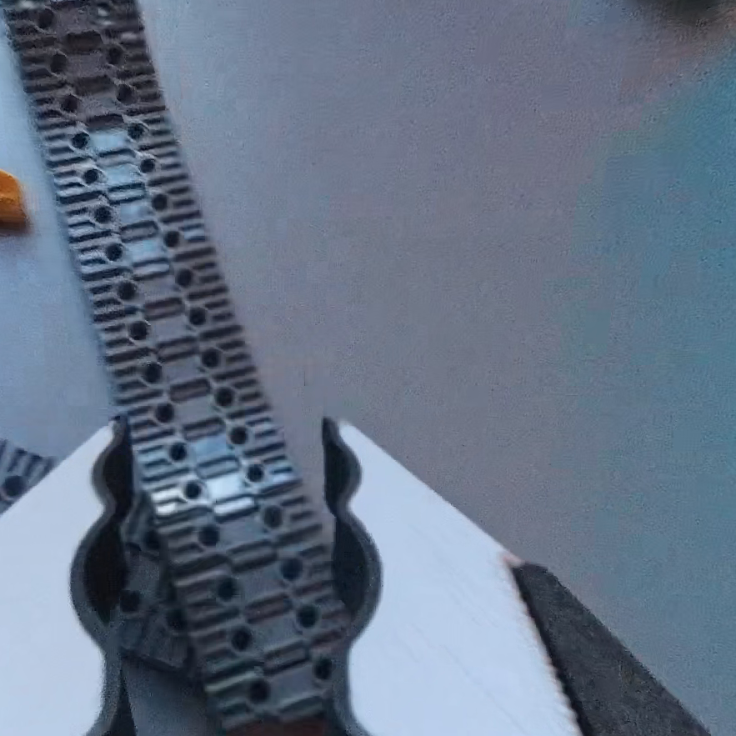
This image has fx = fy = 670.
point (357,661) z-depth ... 7.6 centimetres
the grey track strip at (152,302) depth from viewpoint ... 17.9 centimetres
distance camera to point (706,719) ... 18.3 centimetres
